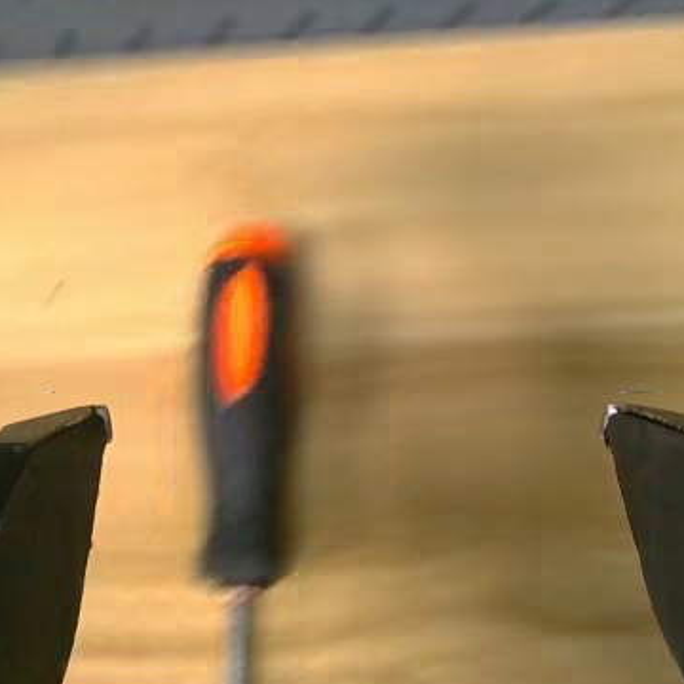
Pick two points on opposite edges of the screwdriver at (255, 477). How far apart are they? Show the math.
Physical size ≈ 1.8 cm
Opposite edges: (209, 477), (284, 477)
Size in the image = 284 − 209 = 75 px
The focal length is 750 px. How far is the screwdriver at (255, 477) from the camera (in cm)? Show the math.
Distance = focal length × physical size ÷ size in the image = 750 × 1.8 ÷ 75 = 18.0 cm
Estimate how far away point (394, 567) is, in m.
0.177
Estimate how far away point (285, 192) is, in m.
0.220
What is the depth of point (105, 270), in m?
0.217
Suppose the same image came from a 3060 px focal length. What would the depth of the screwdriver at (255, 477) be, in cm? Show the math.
Distance = focal length × physical size ÷ size in the image = 3060 × 1.8 ÷ 75 = 73.4 cm
